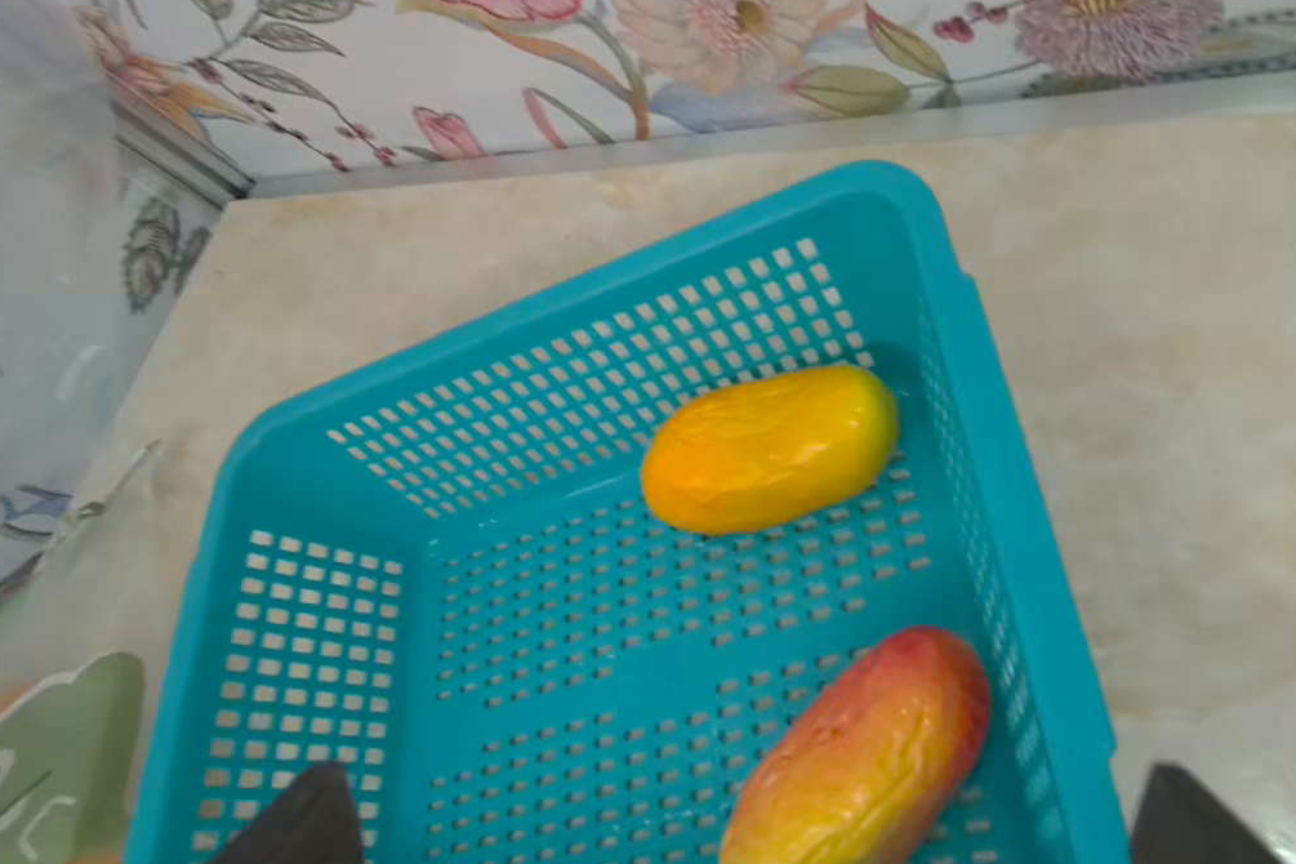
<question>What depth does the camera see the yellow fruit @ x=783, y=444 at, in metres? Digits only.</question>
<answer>0.344</answer>
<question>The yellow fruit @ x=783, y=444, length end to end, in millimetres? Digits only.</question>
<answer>112</answer>
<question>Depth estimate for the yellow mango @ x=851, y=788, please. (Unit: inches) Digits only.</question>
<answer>10.9</answer>
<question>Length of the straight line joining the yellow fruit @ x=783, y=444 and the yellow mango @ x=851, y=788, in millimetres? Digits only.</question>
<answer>118</answer>
